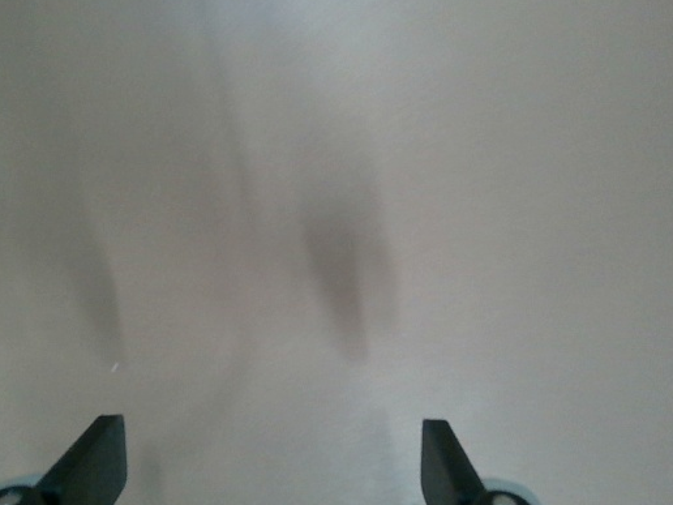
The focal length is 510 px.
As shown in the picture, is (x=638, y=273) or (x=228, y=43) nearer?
(x=228, y=43)

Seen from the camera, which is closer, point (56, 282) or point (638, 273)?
point (56, 282)

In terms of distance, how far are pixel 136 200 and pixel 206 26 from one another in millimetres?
66

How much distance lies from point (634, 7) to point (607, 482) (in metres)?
0.184

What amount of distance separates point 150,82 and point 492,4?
0.414 ft

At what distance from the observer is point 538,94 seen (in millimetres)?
189

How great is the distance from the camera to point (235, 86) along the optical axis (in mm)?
177

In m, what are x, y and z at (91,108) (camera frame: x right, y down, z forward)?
(-0.086, -0.051, 0.172)

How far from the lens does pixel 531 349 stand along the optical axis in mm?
199

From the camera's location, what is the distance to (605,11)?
0.189 metres

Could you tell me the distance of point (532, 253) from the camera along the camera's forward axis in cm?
19.5

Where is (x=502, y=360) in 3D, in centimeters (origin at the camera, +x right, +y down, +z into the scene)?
(6.4, 4.2, 19.8)

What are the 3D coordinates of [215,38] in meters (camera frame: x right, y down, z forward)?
(-0.043, -0.076, 0.175)

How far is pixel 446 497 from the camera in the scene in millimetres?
121

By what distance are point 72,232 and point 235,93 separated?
0.077 meters

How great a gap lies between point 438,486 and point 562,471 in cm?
10.4

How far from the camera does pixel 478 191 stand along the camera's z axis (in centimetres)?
19.0

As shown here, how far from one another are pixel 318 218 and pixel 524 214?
7.8 centimetres

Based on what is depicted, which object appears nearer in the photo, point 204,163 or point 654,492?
point 204,163

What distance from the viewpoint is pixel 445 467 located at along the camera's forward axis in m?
0.122

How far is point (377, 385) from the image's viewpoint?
0.636 feet
